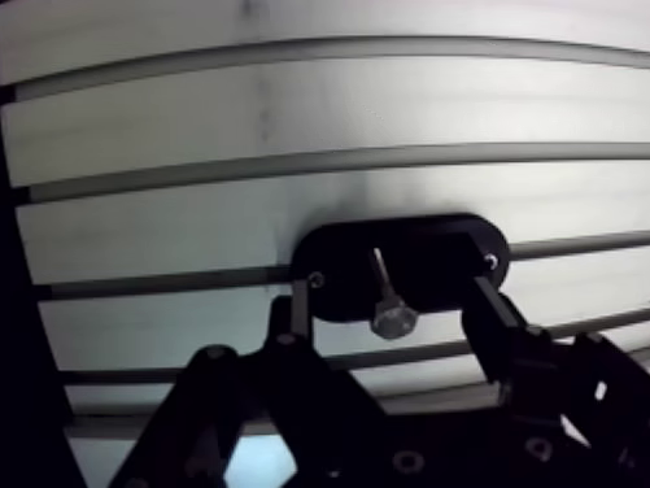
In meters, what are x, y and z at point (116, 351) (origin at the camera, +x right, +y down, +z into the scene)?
(-0.105, 0.054, 0.232)

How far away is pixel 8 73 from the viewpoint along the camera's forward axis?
18.8 centimetres

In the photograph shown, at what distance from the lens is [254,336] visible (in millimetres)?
236

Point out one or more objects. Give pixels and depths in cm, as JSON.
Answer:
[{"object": "black oval holder", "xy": [444, 249], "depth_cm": 22.1}, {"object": "silvery hex-head bolt", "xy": [385, 297], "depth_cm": 18.8}]

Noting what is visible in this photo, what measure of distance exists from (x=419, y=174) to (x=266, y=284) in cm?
8.7

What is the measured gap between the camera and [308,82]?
0.205 metres

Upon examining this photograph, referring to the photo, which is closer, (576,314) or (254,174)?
(254,174)

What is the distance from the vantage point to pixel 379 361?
24.9cm

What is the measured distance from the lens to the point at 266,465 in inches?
9.77

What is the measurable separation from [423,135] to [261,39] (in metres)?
0.082

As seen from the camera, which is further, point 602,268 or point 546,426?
point 602,268

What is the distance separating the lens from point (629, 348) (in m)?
0.265

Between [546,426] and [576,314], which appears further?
[576,314]

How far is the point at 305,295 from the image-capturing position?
0.538 ft

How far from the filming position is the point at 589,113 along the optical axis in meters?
0.220

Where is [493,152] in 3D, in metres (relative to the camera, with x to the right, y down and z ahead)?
(0.081, -0.044, 0.227)

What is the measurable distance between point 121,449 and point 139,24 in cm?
21.4

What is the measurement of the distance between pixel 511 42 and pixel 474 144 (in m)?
0.055
